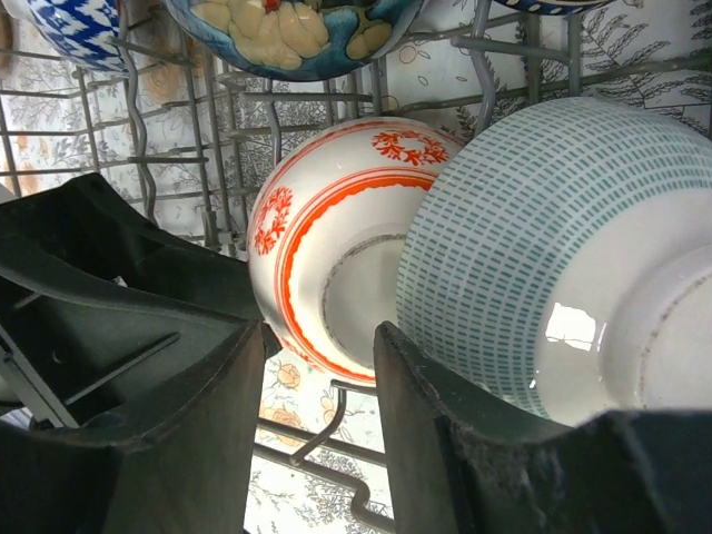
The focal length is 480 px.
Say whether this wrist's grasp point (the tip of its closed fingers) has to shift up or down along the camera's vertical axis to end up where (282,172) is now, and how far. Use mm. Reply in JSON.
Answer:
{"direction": "up", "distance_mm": 55}

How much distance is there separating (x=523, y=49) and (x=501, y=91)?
1.9 cm

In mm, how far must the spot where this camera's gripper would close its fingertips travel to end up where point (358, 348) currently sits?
21

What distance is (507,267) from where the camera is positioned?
4.80 inches

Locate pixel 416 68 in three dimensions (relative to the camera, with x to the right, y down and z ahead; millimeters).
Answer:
(27, -91, 224)

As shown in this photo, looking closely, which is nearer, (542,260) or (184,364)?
(542,260)

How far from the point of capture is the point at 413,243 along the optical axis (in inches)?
5.62

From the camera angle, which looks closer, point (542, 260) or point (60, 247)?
point (542, 260)

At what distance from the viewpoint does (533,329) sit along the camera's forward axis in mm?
119

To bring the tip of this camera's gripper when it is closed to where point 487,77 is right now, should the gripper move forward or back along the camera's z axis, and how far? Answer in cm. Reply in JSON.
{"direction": "forward", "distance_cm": 5.9}

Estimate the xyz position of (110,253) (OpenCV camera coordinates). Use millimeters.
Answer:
(-113, -6, 213)

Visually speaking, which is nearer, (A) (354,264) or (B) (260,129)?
(A) (354,264)

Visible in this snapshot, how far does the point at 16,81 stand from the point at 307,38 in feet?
1.38

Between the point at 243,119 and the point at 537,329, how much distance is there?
22.6cm

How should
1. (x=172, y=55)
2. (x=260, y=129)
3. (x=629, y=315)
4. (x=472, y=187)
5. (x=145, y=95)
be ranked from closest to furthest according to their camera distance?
(x=629, y=315), (x=472, y=187), (x=260, y=129), (x=172, y=55), (x=145, y=95)

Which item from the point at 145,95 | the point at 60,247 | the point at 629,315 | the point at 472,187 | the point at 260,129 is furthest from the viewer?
the point at 145,95

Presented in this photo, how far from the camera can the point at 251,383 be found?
122 mm

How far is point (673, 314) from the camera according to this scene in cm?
10.5

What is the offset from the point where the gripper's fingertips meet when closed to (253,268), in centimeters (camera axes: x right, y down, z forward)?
(-2.7, -1.9, 3.1)

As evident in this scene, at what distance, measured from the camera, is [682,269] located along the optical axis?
106 mm

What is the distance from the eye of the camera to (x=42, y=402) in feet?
0.54

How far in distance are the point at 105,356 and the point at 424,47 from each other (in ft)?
0.61

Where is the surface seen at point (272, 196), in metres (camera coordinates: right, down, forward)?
(-0.031, -0.026, 0.177)

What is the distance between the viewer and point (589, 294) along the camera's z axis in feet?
0.37

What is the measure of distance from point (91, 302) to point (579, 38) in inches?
7.98

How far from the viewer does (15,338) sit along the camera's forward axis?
0.16 m

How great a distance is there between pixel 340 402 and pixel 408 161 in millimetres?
172
